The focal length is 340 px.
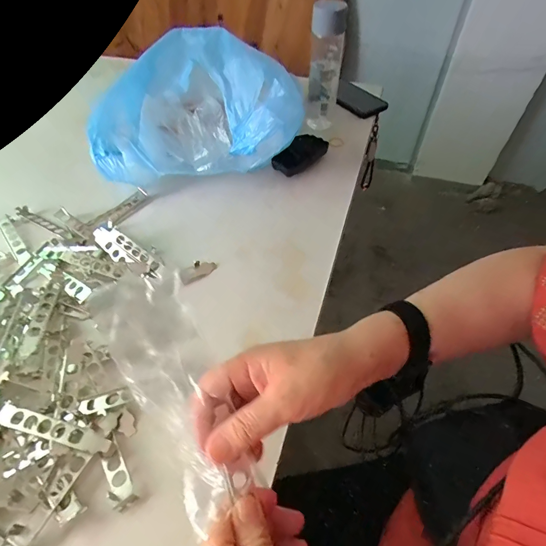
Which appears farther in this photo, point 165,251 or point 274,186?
point 274,186

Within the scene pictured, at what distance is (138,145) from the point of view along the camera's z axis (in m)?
0.56

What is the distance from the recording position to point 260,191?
57.0 centimetres

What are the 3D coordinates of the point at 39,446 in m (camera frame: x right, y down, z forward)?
(-0.225, 0.167, 0.328)

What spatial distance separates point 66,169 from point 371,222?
2.320 feet

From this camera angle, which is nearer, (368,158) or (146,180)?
(146,180)

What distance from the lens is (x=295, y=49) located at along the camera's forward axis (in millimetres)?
1271

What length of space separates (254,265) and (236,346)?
0.12 metres

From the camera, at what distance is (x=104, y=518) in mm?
304

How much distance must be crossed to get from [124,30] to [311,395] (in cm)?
159.8

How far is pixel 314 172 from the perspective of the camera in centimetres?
60.1

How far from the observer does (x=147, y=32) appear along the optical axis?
1.33 m

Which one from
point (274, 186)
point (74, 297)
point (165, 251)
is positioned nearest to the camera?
point (74, 297)

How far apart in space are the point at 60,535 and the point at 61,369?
150 millimetres

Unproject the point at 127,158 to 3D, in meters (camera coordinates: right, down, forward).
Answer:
(-0.228, -0.180, 0.536)

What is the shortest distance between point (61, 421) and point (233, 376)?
197 millimetres

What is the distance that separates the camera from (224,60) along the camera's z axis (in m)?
0.55

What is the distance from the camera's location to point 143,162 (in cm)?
54.3

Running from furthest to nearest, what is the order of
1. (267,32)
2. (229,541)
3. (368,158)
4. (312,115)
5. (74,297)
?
(267,32)
(368,158)
(312,115)
(74,297)
(229,541)

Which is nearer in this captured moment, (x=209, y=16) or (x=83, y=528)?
(x=83, y=528)

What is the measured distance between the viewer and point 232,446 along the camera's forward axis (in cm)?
23.4

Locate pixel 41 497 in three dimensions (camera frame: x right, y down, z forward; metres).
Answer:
(-0.204, 0.199, 0.301)

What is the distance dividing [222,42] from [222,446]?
0.60 metres
